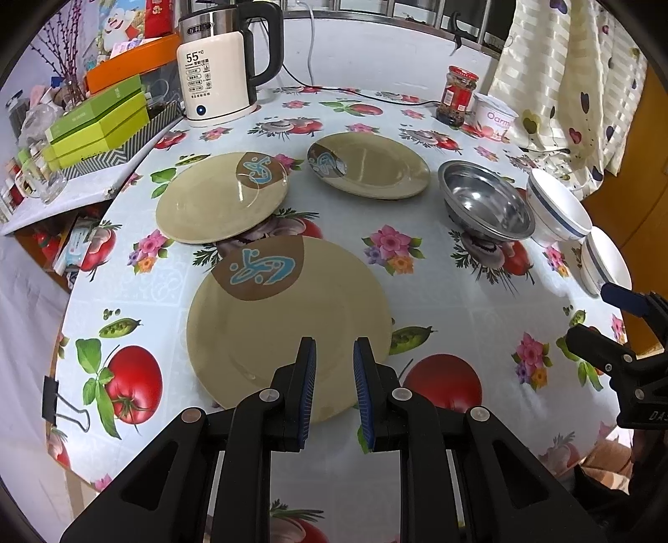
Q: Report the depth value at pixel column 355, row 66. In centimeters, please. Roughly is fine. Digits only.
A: 53
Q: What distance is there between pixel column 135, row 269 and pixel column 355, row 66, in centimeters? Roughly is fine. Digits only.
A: 71
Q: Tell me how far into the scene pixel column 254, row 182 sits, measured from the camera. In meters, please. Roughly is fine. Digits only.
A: 0.26
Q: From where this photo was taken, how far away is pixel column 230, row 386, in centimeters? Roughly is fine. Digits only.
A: 15
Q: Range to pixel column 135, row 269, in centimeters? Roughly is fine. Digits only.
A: 20
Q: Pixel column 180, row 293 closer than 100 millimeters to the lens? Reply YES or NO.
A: NO
